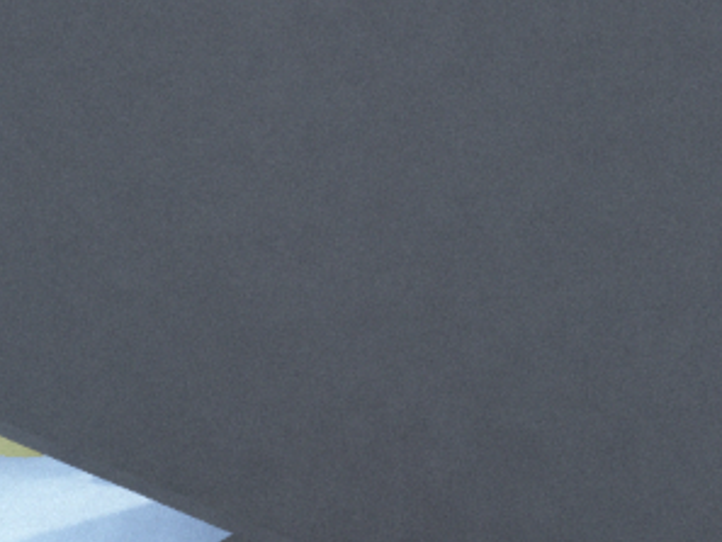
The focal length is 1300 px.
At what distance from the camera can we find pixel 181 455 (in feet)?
1.961

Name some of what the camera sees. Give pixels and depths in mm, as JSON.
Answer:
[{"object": "monitor", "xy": [460, 193], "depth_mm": 435}]

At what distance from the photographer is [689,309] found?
39.4 centimetres

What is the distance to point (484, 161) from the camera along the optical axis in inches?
16.66

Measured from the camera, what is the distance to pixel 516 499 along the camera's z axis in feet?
1.553

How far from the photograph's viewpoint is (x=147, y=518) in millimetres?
763

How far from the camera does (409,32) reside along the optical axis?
42.3 cm

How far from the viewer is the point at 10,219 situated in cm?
61.0
